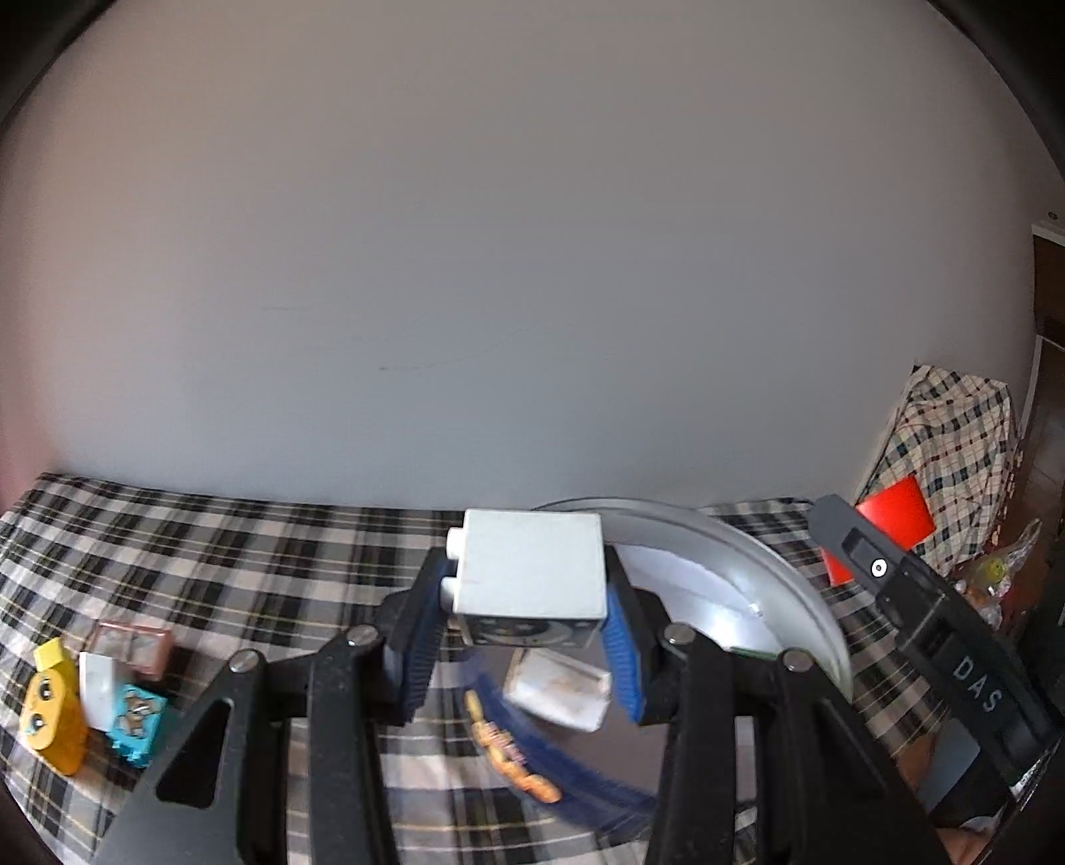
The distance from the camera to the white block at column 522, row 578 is 9.7cm.
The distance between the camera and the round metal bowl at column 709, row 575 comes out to 33.4cm.
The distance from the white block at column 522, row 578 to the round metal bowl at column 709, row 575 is 30.4cm.
